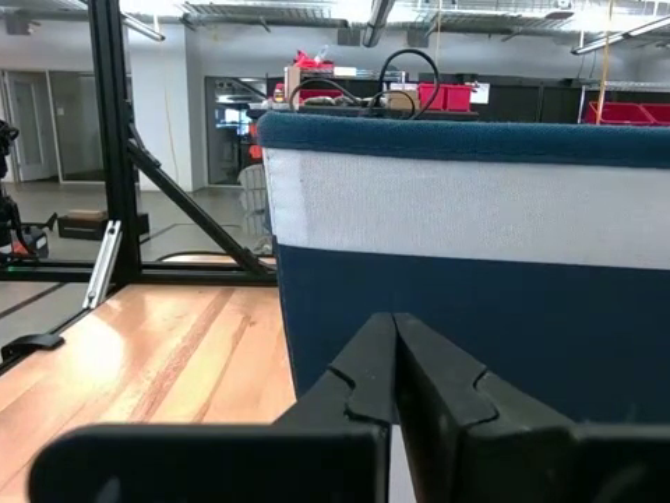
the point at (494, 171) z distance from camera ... 5 inches
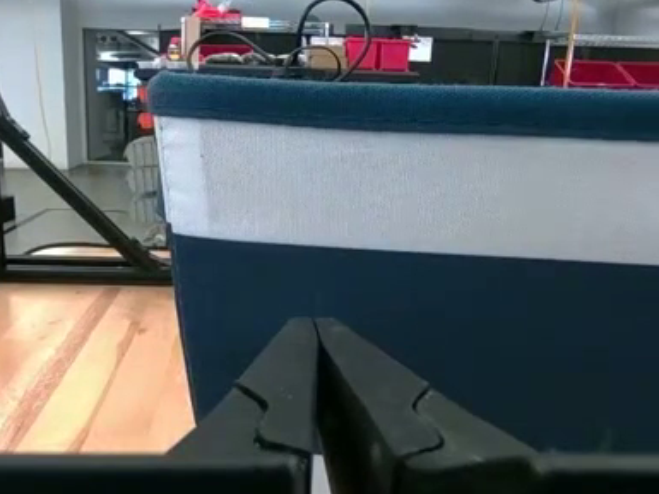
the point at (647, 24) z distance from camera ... 190 inches
